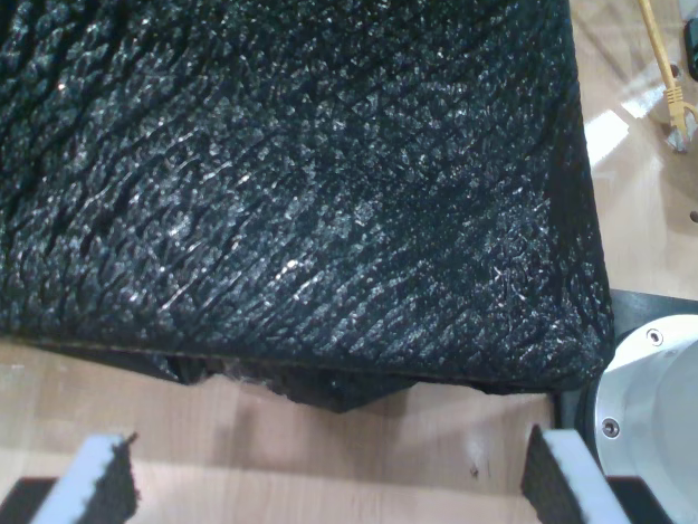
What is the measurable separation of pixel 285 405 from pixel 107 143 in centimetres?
13.9

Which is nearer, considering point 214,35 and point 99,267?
point 99,267

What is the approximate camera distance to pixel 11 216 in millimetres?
221

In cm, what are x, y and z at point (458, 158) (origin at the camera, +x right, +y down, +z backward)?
(4.2, -4.0, -26.2)

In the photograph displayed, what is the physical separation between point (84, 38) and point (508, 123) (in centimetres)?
16.6

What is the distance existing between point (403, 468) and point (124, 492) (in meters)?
0.203

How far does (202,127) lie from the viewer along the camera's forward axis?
24.6cm

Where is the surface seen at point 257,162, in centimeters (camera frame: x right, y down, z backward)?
(-3.3, -3.5, -24.3)

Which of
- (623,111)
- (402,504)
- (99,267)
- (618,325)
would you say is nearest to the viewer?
(99,267)

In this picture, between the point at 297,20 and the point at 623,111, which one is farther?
the point at 623,111

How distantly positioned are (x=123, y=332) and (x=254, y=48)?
4.74 inches

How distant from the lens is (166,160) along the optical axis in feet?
0.778

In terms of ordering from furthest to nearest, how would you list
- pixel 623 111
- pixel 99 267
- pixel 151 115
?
pixel 623 111, pixel 151 115, pixel 99 267

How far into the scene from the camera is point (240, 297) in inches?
8.86

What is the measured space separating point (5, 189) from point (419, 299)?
0.466 ft

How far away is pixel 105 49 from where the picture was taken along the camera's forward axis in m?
0.254

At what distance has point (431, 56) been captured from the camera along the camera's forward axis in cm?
28.3

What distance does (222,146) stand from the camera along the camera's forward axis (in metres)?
0.244

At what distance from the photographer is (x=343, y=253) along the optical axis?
0.236 m

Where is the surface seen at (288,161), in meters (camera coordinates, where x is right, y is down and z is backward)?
(-0.022, -0.036, -0.246)

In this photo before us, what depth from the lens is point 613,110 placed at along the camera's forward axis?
0.401 m

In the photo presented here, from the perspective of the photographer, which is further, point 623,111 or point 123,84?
point 623,111

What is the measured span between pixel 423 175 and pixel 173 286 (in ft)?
0.327
